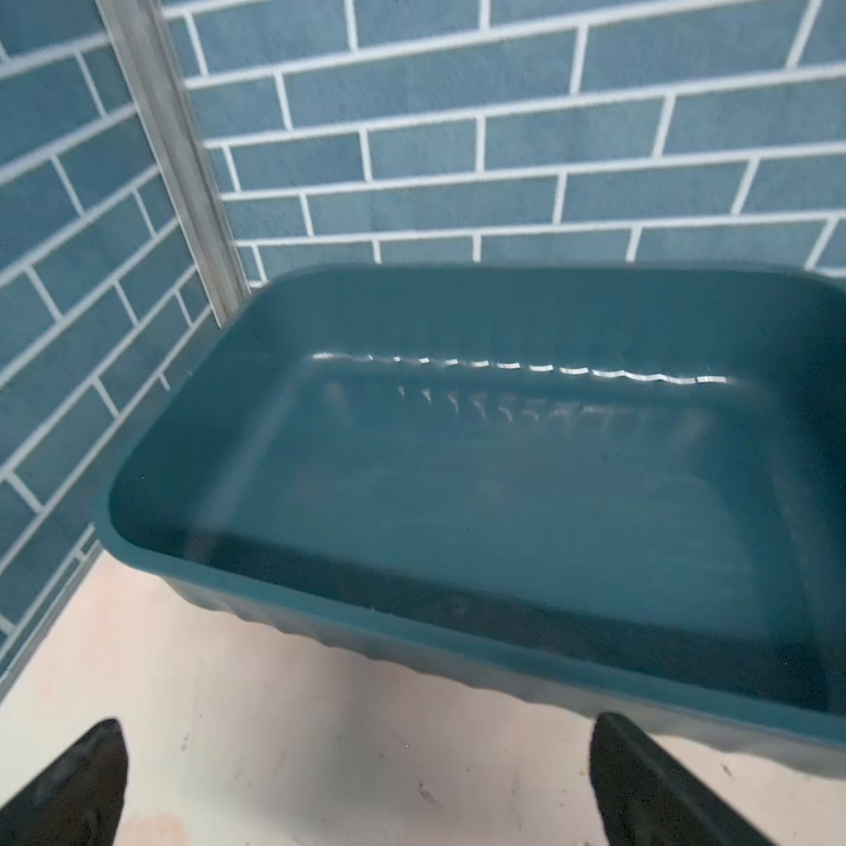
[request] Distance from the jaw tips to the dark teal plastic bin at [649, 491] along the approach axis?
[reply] About 162 millimetres.
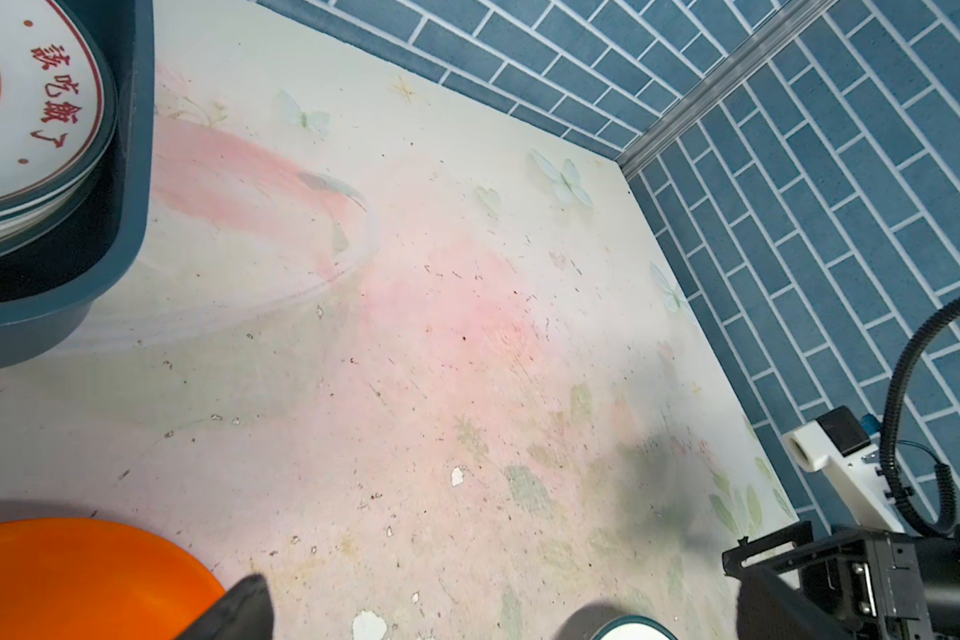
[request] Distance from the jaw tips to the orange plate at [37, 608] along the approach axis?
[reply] About 48 millimetres.
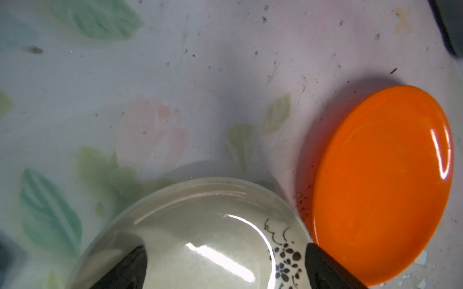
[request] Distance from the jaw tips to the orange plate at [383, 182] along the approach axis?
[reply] About 54 millimetres.
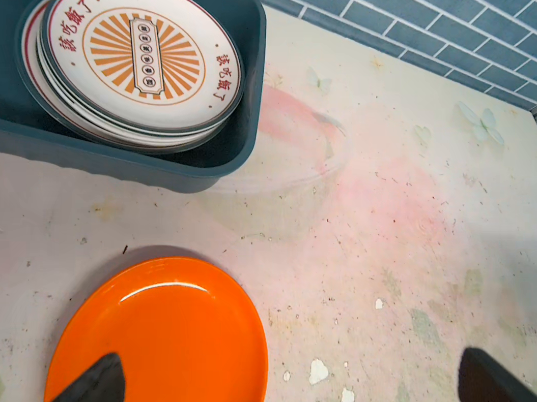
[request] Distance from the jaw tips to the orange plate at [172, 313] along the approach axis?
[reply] About 134 millimetres.
